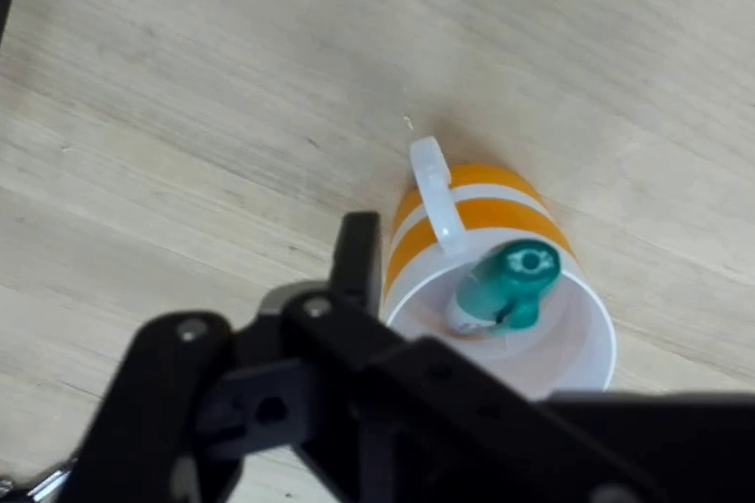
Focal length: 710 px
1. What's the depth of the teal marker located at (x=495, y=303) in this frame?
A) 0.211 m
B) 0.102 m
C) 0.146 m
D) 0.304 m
A) 0.211 m
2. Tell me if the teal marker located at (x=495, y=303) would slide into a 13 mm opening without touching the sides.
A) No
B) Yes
A) No
